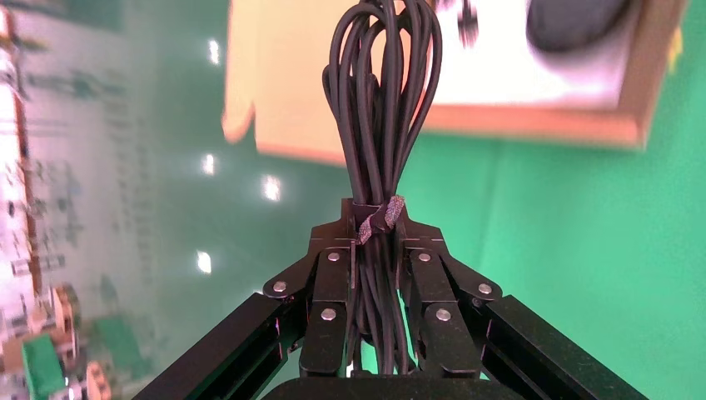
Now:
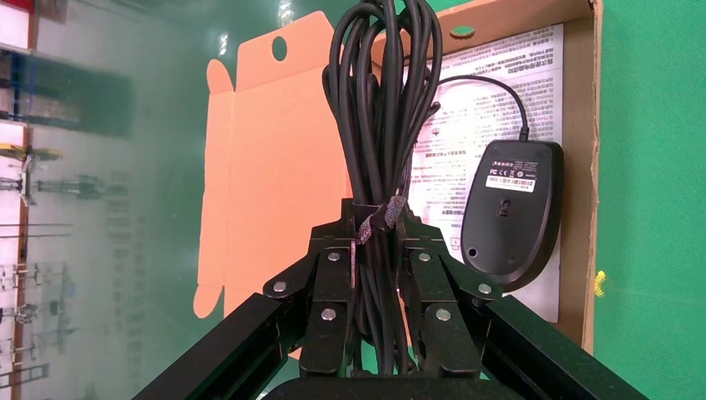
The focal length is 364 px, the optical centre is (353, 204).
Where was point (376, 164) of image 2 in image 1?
moved
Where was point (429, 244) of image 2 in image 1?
on the gripper
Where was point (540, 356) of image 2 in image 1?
on the gripper
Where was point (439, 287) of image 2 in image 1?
on the gripper
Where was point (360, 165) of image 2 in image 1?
on the gripper
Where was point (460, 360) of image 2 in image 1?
on the gripper
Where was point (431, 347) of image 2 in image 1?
on the gripper
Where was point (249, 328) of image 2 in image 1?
on the gripper
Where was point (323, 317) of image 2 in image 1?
on the gripper
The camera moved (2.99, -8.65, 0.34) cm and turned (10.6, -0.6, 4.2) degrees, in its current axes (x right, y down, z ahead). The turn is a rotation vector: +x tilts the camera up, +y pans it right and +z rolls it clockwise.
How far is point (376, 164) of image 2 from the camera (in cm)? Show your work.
Match in image 1: it moved, so can't triangulate
Estimated depth ~ 14.5 cm
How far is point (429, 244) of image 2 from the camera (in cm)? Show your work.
Match in image 1: it moves with the camera, so can't triangulate
Estimated depth ~ 13.2 cm
